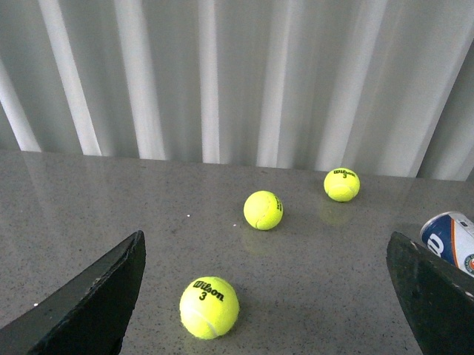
gripper translation to the yellow-green ball seen at (209,302)	1.5 inches to the left / 8.0 inches down / 5.2 inches forward.
the tennis can offset left or right	11.3 inches to the right.
fingertip plane to the tennis can	9.4 inches.
